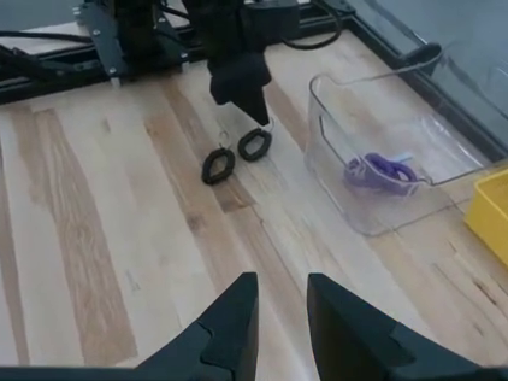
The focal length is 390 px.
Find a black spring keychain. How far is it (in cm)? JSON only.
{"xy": [222, 154], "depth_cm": 48.9}
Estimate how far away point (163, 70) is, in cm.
58.6
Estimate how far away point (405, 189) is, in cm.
46.3
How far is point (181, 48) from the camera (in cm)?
58.2
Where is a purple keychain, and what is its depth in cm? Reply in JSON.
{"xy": [384, 179], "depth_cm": 45.9}
